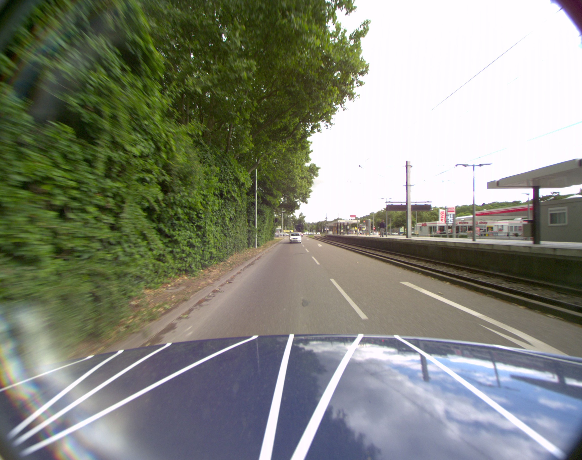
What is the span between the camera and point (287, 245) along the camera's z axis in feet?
78.4

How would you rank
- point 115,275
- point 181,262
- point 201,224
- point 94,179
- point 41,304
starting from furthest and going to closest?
point 201,224
point 181,262
point 115,275
point 94,179
point 41,304

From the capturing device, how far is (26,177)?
192 centimetres

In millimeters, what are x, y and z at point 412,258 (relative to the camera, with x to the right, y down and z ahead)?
(7742, 1675, 13152)

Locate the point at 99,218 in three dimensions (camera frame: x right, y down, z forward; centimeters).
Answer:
(-264, -18, 279)

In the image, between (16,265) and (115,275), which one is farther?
(115,275)

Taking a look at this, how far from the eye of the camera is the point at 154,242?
5.25m

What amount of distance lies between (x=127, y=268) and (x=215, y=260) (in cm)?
484

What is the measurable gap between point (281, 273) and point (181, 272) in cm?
363

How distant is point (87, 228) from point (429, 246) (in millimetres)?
13510

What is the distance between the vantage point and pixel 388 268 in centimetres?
887

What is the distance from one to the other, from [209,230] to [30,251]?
5.05 metres

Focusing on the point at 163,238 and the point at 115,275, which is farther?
the point at 163,238

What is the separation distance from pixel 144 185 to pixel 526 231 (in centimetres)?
1306

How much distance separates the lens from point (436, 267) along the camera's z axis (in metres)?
9.75

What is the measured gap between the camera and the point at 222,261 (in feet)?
29.6

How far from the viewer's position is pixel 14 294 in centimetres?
191

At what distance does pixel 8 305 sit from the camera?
5.84ft

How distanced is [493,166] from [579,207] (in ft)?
18.2

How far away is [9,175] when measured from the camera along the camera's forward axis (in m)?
1.85

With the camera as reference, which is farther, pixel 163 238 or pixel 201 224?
pixel 201 224

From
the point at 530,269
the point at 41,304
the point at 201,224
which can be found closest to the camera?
the point at 41,304

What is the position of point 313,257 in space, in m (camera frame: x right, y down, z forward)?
(1.30, 1.60, 12.74)
